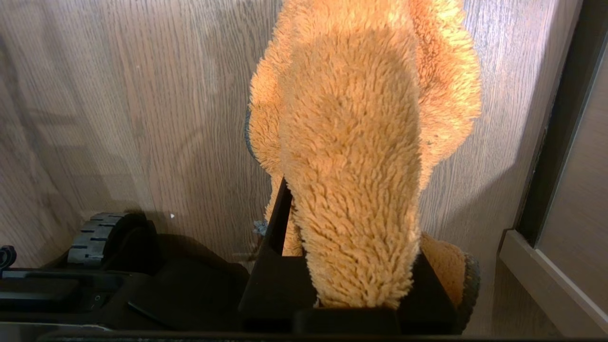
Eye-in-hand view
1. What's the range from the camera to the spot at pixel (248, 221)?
~53.6 cm.
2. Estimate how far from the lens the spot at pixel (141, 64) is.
~43.2 cm.
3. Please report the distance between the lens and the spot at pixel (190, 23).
~40.2 cm.
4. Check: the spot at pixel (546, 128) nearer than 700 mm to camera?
Yes.
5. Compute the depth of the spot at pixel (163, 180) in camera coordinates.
~51.2 cm.
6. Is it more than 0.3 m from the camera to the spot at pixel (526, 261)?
Yes.
